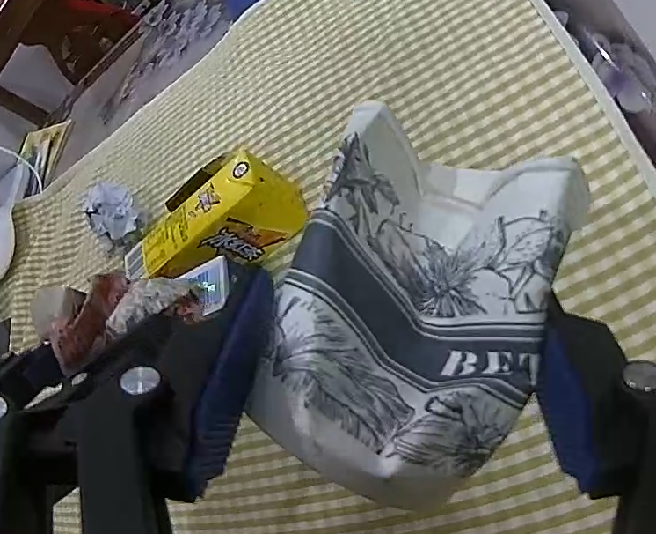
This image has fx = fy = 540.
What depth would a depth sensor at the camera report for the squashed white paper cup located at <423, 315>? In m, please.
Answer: 0.112
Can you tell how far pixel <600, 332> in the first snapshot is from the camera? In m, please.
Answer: 0.091
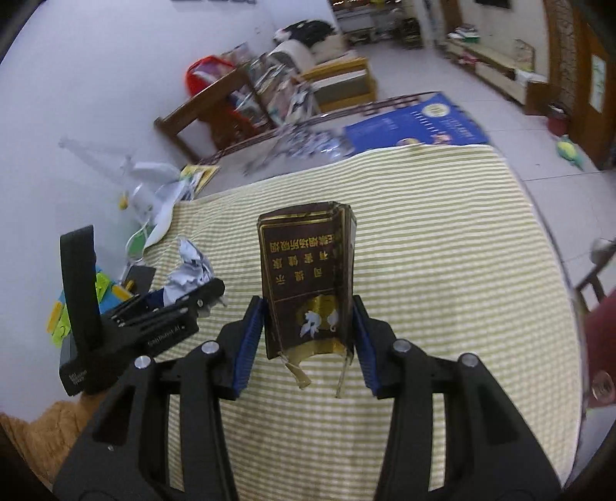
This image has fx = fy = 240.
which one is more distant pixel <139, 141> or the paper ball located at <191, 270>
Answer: pixel <139, 141>
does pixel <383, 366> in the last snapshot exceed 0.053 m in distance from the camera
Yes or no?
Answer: yes
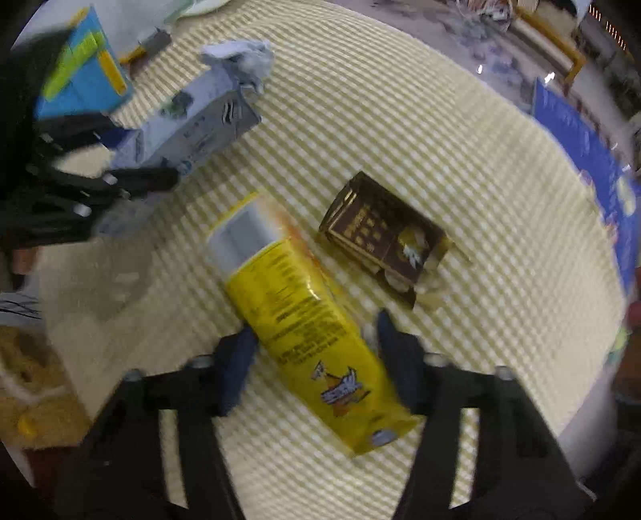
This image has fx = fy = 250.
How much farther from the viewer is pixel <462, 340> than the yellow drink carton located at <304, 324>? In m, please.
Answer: 0.041
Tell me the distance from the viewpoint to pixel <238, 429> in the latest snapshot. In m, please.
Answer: 0.139
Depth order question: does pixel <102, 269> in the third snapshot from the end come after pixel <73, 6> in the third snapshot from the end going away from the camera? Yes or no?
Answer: no
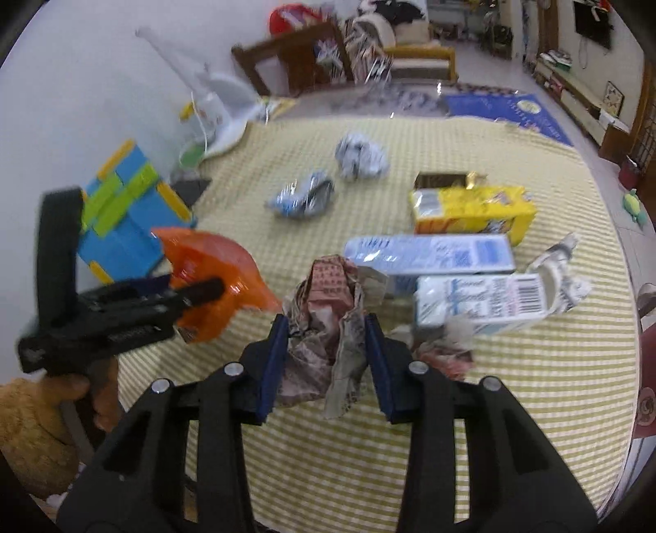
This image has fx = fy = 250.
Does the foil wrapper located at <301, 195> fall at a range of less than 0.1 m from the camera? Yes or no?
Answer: no
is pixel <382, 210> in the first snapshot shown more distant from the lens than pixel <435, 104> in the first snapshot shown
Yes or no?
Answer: no
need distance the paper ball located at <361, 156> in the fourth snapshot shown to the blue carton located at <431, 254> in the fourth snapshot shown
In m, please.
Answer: 0.170
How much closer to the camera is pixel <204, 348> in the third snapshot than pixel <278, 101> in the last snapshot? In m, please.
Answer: 0.435
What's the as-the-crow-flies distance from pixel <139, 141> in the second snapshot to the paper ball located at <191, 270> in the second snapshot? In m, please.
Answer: 0.669
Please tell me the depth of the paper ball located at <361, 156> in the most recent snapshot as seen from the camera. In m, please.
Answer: 0.300
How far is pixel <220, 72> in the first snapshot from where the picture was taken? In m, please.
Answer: 0.506
